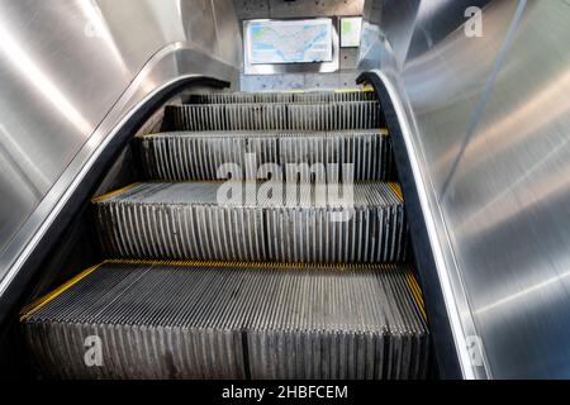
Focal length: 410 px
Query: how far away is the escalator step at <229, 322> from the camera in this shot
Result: About 100cm from the camera.
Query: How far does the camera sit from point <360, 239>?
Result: I'd estimate 121cm.
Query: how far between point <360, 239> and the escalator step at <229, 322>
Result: Looks like 45cm.
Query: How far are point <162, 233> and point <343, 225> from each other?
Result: That's roughly 55cm.
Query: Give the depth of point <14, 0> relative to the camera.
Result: About 120cm from the camera.
